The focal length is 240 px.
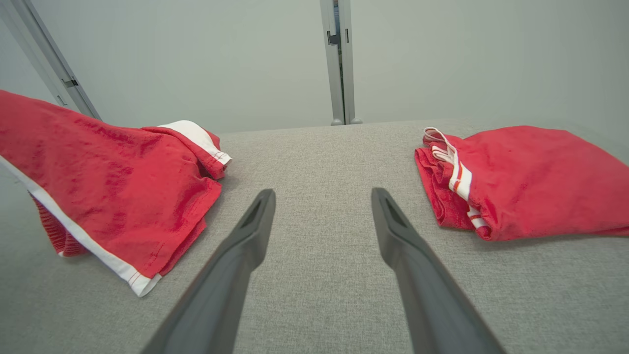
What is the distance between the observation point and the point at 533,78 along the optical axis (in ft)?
2.190

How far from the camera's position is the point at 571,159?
246 mm

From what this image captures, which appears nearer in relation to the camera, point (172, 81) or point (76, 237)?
point (76, 237)

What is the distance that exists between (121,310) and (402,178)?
1.051 feet

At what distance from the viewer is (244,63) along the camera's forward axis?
77.6 cm

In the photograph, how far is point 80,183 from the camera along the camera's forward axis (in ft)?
0.794

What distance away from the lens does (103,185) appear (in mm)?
251

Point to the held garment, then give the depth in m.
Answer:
(123, 182), 0.261 m

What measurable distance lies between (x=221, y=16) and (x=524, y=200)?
33.12 inches

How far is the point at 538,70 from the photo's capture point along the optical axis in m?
0.653

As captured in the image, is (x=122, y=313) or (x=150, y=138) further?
(x=150, y=138)

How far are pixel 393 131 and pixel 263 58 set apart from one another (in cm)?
53.6

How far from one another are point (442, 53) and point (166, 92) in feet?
3.013

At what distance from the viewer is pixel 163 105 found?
0.903m

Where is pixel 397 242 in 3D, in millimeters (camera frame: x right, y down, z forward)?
(28, 22, 81)

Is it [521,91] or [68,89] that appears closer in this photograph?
[521,91]

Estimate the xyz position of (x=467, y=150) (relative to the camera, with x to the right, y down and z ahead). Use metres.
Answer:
(0.190, -0.031, 0.297)

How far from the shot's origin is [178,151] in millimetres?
287
